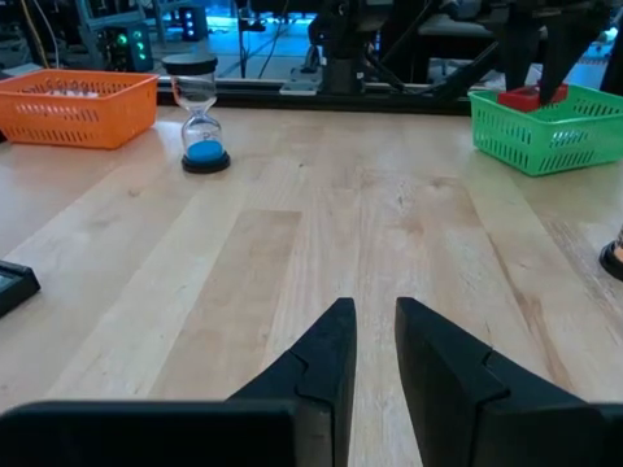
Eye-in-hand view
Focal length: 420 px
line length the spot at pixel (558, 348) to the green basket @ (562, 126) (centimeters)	23.3
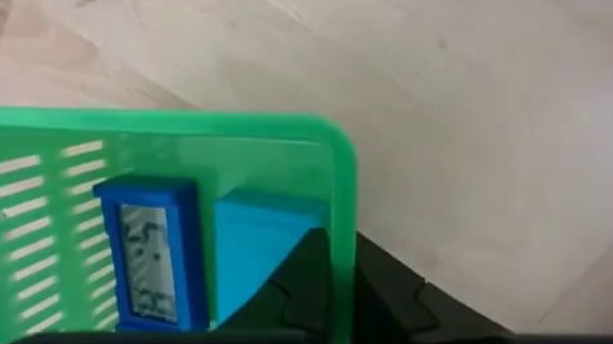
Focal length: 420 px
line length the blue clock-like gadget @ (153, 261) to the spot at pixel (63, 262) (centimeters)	3.0
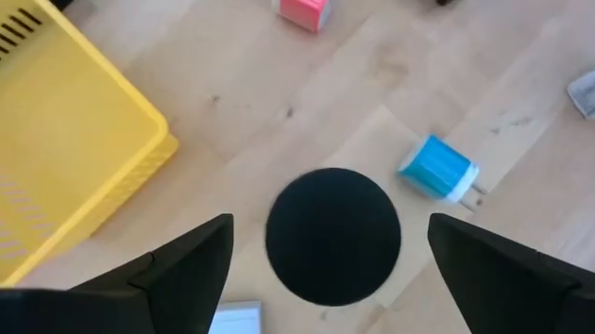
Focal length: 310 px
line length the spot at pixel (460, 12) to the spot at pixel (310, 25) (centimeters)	10.8
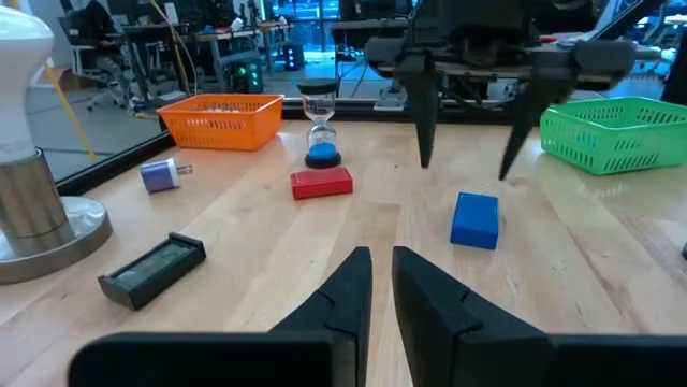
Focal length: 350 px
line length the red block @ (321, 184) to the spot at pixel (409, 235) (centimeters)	10.9
